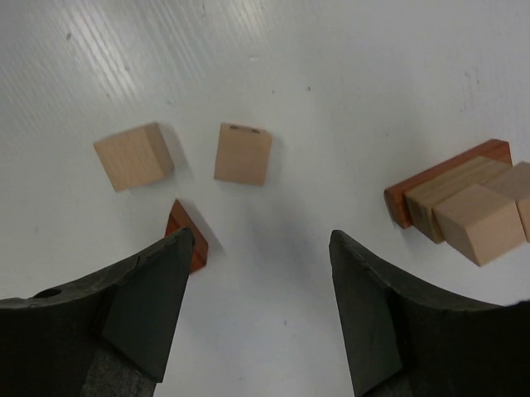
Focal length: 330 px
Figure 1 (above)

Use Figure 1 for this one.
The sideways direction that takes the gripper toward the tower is right.
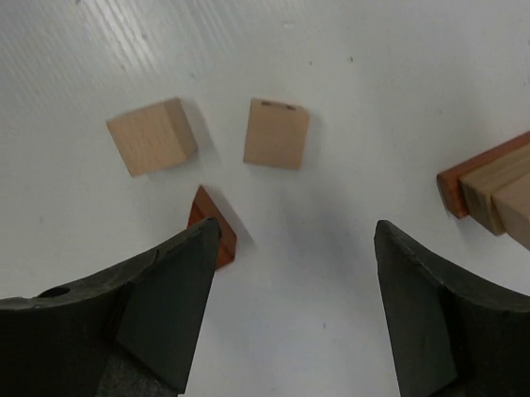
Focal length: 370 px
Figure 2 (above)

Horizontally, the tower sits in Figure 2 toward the right.
